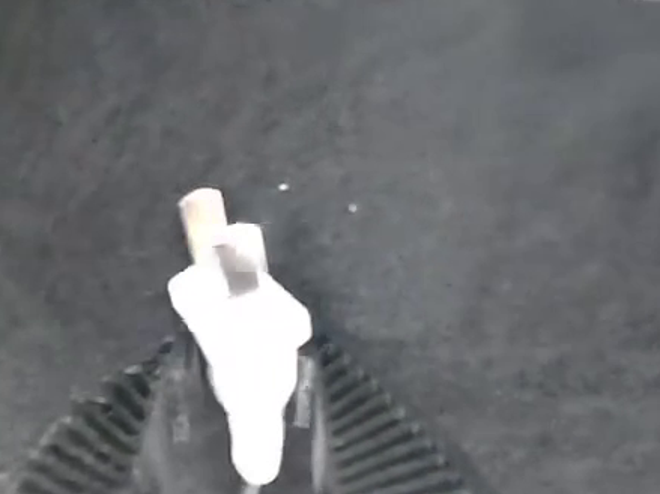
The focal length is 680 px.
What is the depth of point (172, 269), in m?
0.111
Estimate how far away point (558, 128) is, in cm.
9.9
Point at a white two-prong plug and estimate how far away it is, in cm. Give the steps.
Position in the image: (235, 326)
Edge pixels: (200, 348), (305, 308)
Size in the image = sqrt((305 - 200)^2 + (348 - 308)^2) = 112 px
Actual size ≈ 1.8 cm
Depth = focal length * actual size / size in the image = 680 * 1.8 / 112 = 10.9 cm
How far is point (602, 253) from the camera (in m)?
0.108
